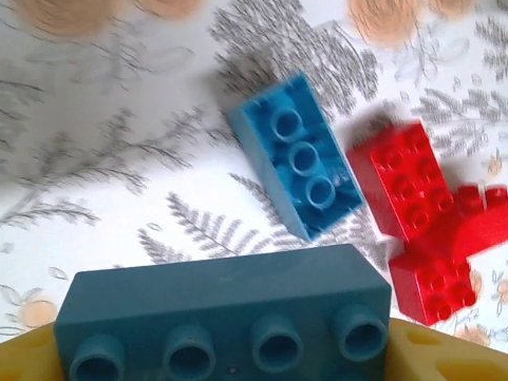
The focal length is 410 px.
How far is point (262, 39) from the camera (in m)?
0.18
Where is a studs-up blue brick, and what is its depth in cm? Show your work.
Position in the image: (188, 353)
Edges: (63, 366), (387, 332)
Size in the image = √((387 - 63)² + (366 - 332)²) = 326 px
True size ≈ 6.2 cm
Distance = focal length · true size / size in the image = 410 · 6.2 / 326 = 7.8 cm
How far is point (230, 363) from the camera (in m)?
0.08
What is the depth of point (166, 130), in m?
0.17
